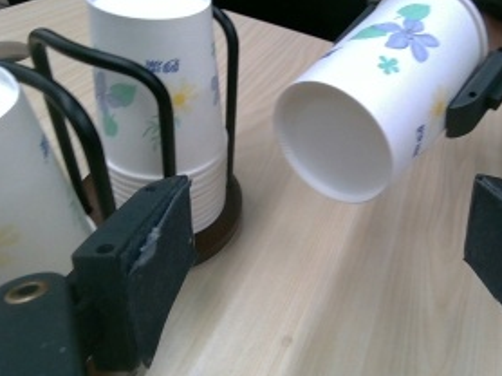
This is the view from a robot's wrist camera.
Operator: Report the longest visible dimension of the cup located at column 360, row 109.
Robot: Approximately 10.1 centimetres.
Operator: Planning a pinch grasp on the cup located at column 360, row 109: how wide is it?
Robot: Approximately 5.5 centimetres.
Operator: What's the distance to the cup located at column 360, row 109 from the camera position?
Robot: Approximately 13.4 centimetres.
